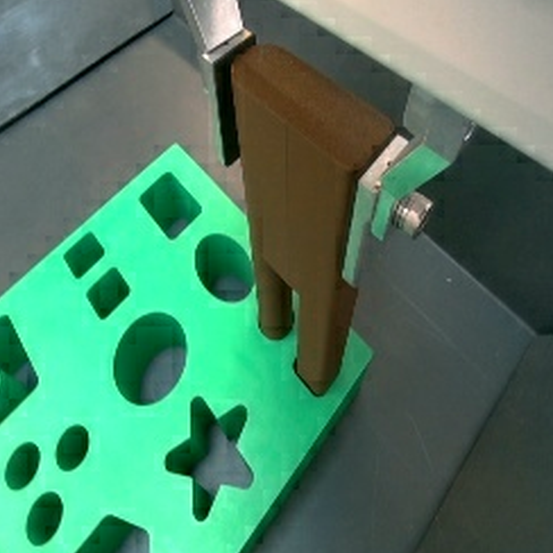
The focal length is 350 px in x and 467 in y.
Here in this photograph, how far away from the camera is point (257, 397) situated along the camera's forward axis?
0.776 ft

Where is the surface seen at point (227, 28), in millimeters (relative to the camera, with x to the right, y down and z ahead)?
(-18, -70, 131)

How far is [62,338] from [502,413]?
1.080 ft

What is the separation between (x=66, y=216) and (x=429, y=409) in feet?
1.231

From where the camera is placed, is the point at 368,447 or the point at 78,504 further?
the point at 368,447

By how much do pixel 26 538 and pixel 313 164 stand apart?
0.772 ft

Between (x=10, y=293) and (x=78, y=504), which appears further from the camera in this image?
(x=10, y=293)

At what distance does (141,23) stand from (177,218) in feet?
0.911

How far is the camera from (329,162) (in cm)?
11.1

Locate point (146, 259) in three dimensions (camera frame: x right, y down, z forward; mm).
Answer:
(-105, -10, 284)

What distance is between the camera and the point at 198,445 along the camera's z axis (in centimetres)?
24.7

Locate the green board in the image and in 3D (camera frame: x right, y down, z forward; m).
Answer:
[118, 447], at (-0.102, 0.083, 0.227)

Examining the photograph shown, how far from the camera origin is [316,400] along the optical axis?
0.768ft

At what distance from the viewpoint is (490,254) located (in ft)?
0.985

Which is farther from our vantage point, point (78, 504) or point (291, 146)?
point (78, 504)

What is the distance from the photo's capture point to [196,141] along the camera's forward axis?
1.324ft

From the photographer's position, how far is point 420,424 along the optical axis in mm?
273

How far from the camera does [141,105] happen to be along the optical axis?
1.419ft
